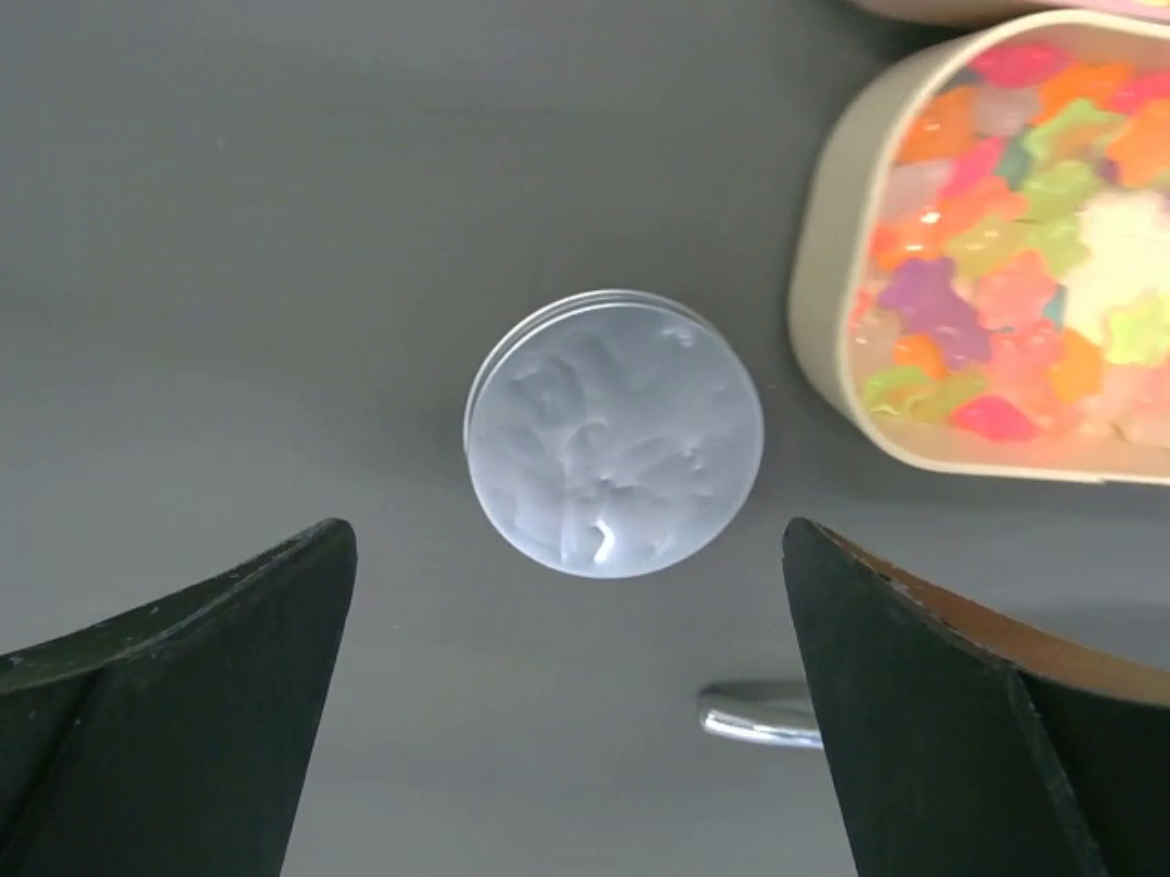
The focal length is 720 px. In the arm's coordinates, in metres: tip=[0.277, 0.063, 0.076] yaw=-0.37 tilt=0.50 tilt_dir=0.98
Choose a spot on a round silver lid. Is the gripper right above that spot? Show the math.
Round silver lid: pixel (615, 419)
Going straight down, the gripper lands at: (546, 441)
Error right in the picture ≈ 0.020 m
Error up in the picture ≈ 0.004 m
Picture right, in the arm's axes = (cos(yaw), sin(yaw)) = (cos(-0.37), sin(-0.37)) = (0.932, -0.362)
Picture up, in the arm's axes = (-sin(yaw), cos(yaw)) = (0.362, 0.932)
Move = error right × picture right + error up × picture up = 0.020 × (0.932, -0.362) + 0.004 × (0.362, 0.932) = (0.020, -0.004) m
Goal = tip + move = (0.277, 0.063) + (0.020, -0.004) = (0.297, 0.059) m
Length of the move = √(0.020² + (-0.004)²) = 0.02040 m
Lined up (within 0.02 m)? 0.02040 ≥ 0.02, so no
